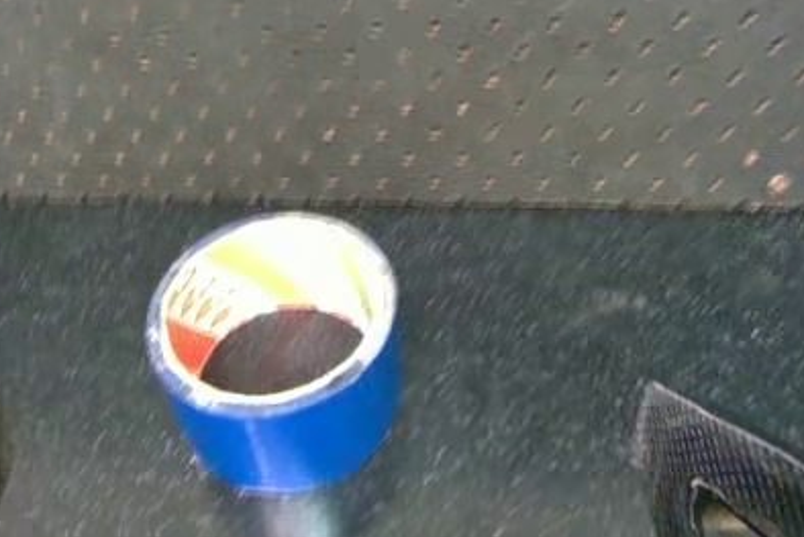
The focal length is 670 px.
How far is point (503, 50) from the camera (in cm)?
29.4
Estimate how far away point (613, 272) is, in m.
0.288
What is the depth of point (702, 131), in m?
0.295
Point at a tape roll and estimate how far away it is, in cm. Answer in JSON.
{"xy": [270, 325], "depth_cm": 28.2}
